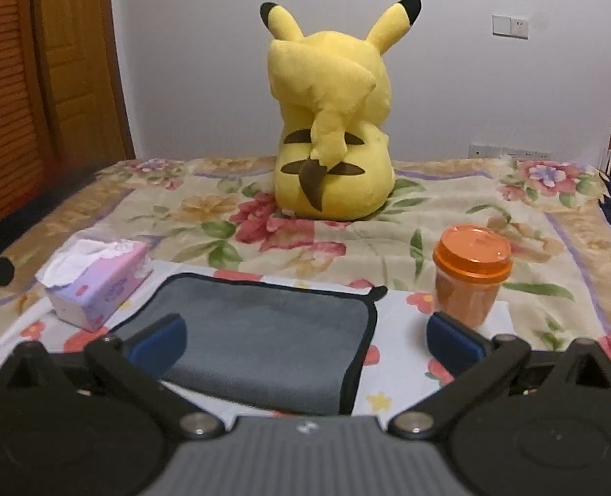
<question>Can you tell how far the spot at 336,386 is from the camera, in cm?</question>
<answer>About 31.3 cm</answer>
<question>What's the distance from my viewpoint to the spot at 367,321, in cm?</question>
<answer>About 40.9 cm</answer>
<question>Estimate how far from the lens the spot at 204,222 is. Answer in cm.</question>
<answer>About 71.9 cm</answer>
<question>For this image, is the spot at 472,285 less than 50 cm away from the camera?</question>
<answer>Yes</answer>
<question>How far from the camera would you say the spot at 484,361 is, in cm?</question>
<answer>About 7.6 cm</answer>
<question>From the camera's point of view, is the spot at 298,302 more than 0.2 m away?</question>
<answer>Yes</answer>
